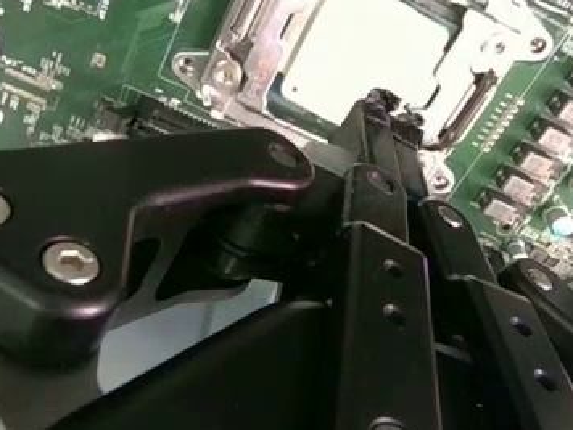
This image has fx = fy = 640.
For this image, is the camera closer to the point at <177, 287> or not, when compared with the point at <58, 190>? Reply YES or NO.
NO
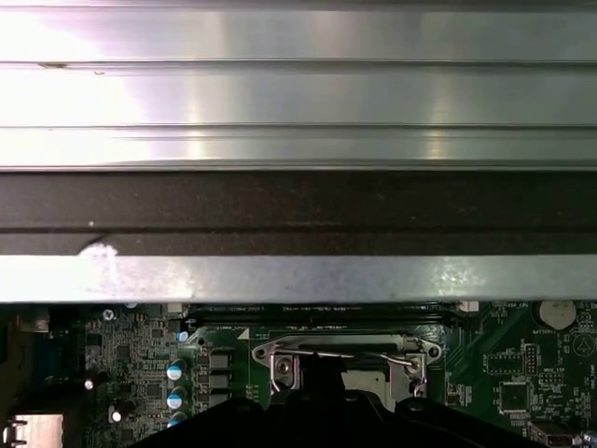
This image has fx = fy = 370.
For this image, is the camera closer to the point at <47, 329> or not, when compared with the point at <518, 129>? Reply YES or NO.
YES
